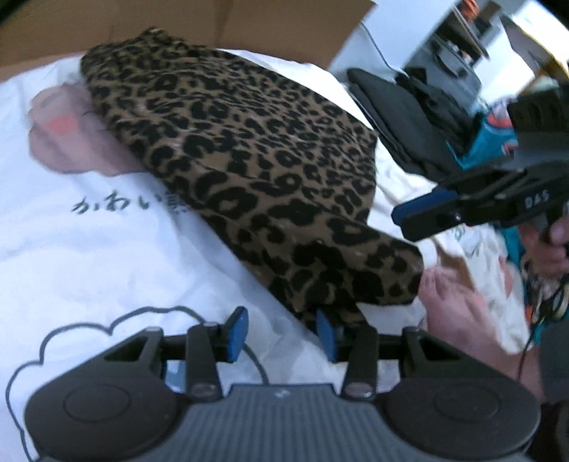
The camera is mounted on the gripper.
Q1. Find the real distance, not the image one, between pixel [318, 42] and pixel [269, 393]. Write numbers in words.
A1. Fifty-three centimetres

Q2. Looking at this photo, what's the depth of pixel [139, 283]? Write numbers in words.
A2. Fifteen centimetres

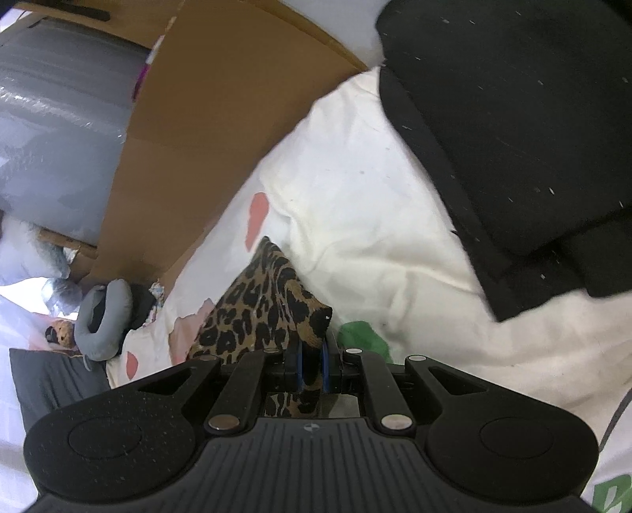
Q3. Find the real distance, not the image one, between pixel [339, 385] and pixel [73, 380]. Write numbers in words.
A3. Ninety-nine centimetres

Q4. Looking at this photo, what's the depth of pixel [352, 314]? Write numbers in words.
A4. Nineteen centimetres

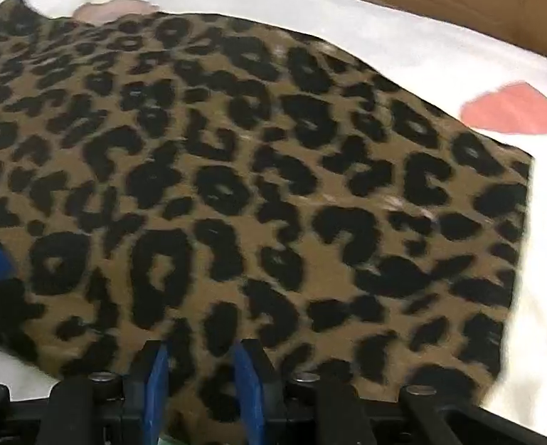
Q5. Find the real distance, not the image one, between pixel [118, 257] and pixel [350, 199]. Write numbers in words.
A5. Nine centimetres

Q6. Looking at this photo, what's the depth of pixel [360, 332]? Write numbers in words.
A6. Seventeen centimetres

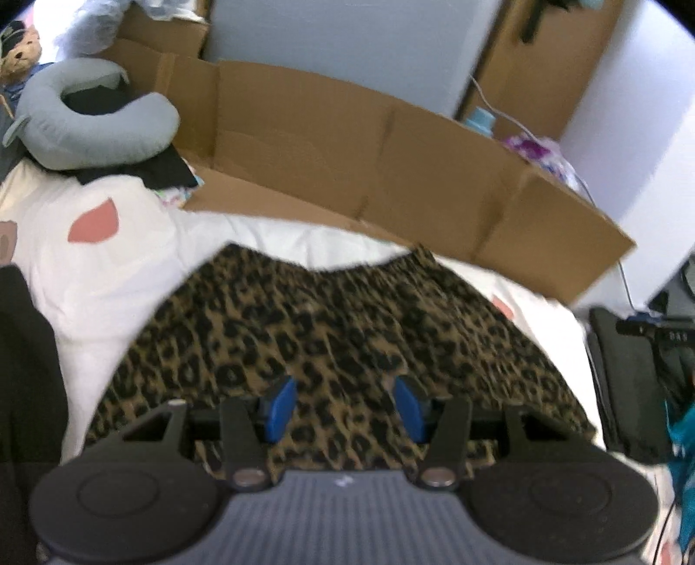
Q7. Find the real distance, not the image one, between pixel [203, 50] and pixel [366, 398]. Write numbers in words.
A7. Fifty-seven centimetres

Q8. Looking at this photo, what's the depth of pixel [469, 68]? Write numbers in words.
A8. Thirty-seven centimetres

